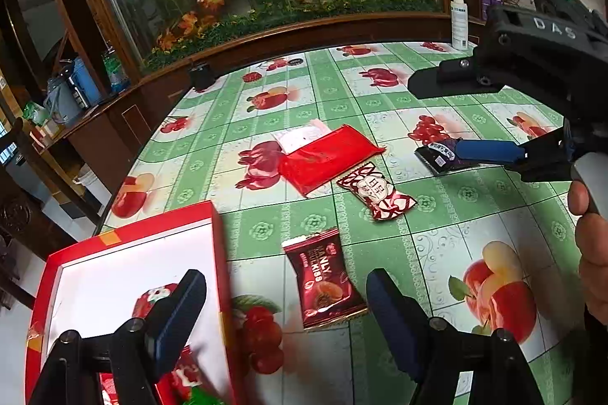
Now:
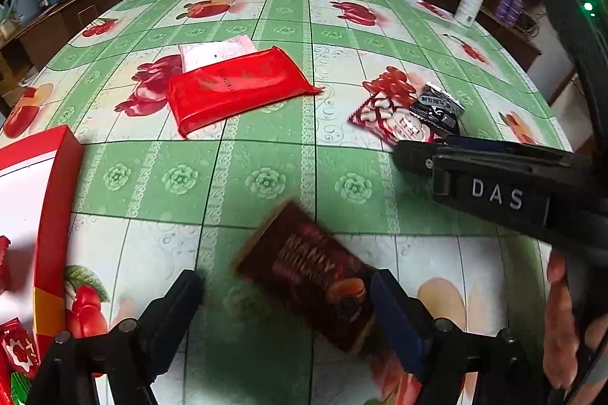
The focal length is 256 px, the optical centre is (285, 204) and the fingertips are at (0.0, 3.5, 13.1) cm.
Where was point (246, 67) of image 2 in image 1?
[331, 143]
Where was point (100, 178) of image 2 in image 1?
[246, 234]
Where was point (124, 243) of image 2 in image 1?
[285, 271]
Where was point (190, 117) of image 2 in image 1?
[307, 183]
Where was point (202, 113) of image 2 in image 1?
[314, 179]
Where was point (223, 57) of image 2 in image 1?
[310, 139]
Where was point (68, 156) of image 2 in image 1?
[217, 222]
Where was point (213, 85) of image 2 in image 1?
[315, 159]
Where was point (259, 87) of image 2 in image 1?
[346, 155]
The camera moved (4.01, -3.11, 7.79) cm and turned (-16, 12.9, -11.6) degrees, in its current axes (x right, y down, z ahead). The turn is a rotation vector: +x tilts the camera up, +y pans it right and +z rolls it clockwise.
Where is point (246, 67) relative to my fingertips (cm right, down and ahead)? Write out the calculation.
Match in image 1: (331, 143)
Lens distortion: too large to triangulate
Estimated depth ≈ 16.8 cm
Right of the camera ≈ -2.9 cm
Down from the camera ≈ -10.0 cm
Offset = (right, down, depth) - fingertips = (-2.9, -10.0, 16.8) - (0.0, 3.5, 13.1) = (-2.9, -13.5, 3.7) cm
Would the fingertips close on that exact spot? no
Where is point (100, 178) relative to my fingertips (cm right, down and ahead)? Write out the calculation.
Match in image 1: (246, 234)
Lens distortion: too large to triangulate
Estimated depth ≈ 14.0 cm
Right of the camera ≈ -12.6 cm
Down from the camera ≈ -1.7 cm
Offset = (right, down, depth) - fingertips = (-12.6, -1.7, 14.0) - (0.0, 3.5, 13.1) = (-12.6, -5.2, 0.9) cm
Would the fingertips close on that exact spot? no
